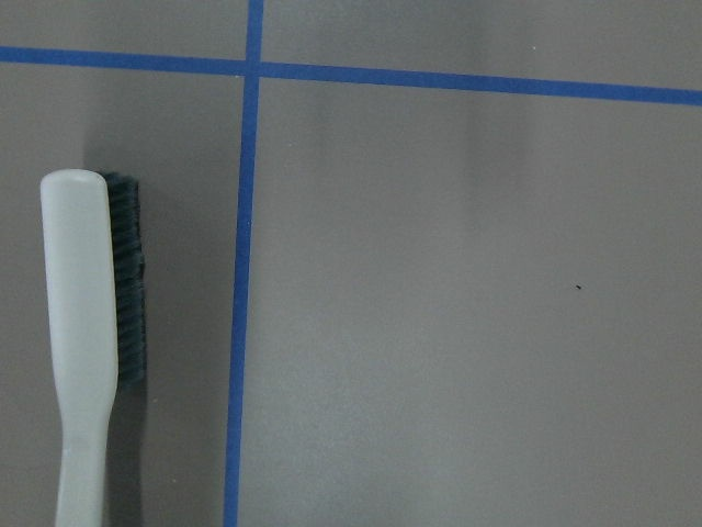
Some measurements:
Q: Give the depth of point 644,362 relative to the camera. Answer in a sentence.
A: From the viewpoint of this photo, point 644,362 is 0.359 m away.
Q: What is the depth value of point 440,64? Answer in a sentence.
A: Point 440,64 appears at a camera distance of 0.341 m.
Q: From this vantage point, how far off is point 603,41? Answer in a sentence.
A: The range from the camera to point 603,41 is 0.341 m.
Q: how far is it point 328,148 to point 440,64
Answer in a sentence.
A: The direct distance between point 328,148 and point 440,64 works out to 0.094 m.
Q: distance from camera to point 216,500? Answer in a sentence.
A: Seen from the camera, point 216,500 lies at a depth of 0.364 m.
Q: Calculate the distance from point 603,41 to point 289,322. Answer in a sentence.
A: The Euclidean distance from point 603,41 to point 289,322 measures 0.287 m.
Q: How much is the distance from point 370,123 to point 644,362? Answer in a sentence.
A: Point 370,123 and point 644,362 sit about 0.256 m from each other.
